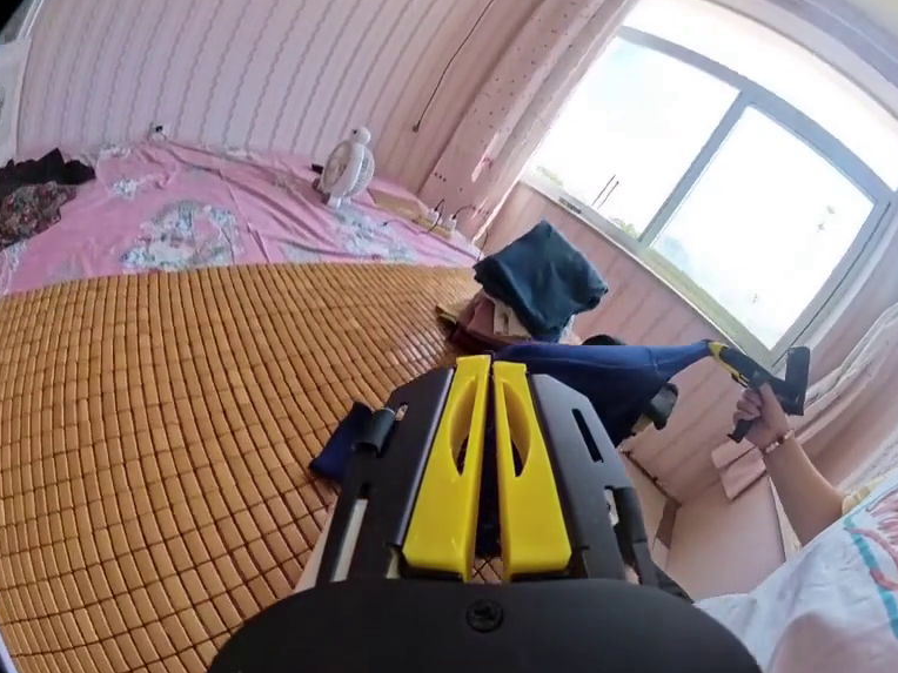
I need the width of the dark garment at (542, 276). Around 226 mm
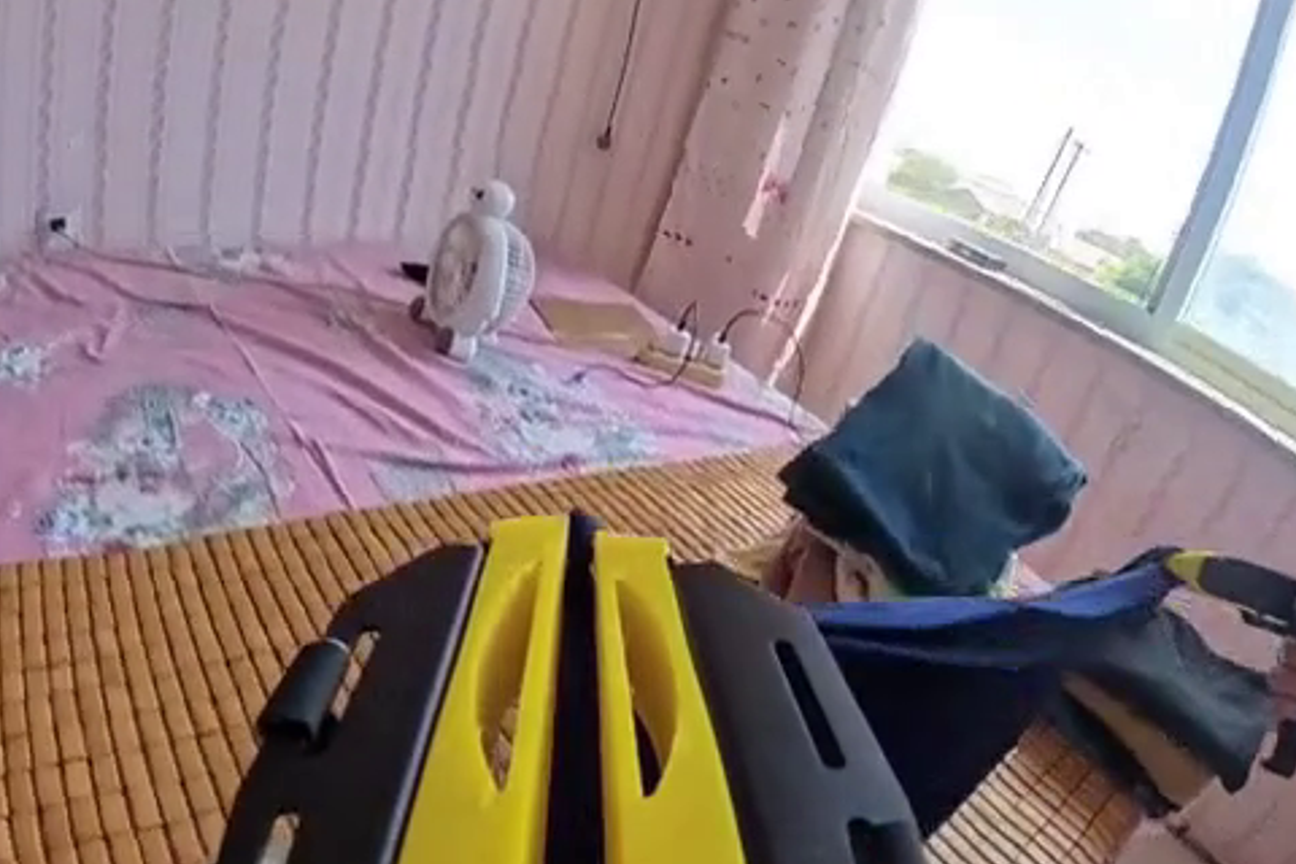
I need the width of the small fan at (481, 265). Around 231 mm
